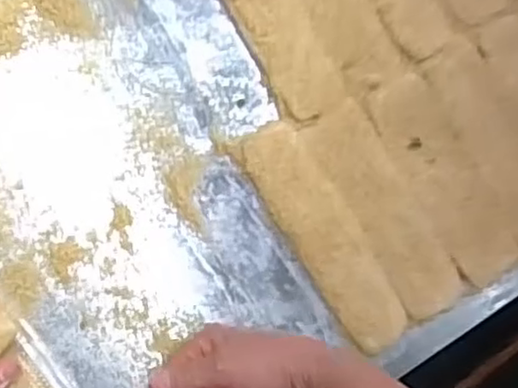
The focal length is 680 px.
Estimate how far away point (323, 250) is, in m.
0.570
